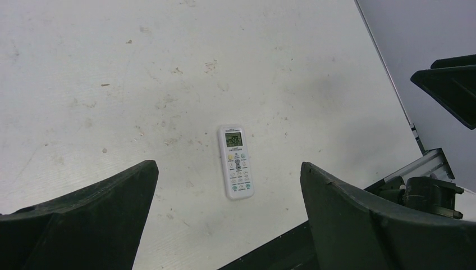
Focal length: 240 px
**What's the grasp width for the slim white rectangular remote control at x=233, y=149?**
5 cm

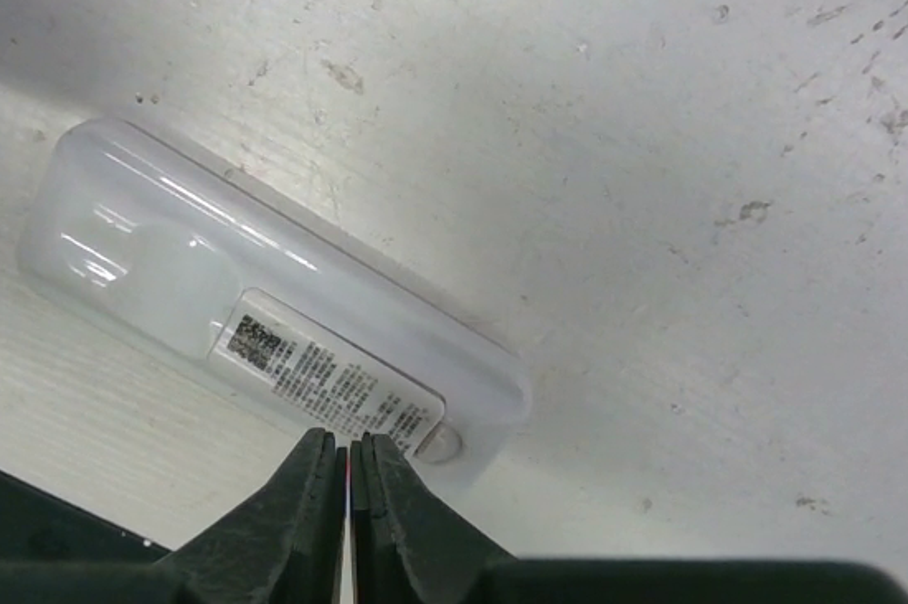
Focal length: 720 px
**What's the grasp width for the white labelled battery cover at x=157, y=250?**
5 cm

